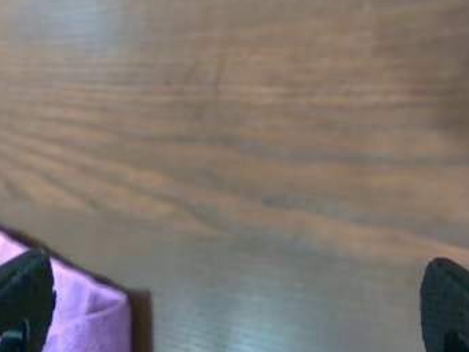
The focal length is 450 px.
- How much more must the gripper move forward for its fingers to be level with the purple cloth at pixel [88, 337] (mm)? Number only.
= 97
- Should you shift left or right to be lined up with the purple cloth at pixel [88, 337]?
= left
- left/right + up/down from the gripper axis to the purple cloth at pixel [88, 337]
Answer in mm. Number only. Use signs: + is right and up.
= [-79, -130]
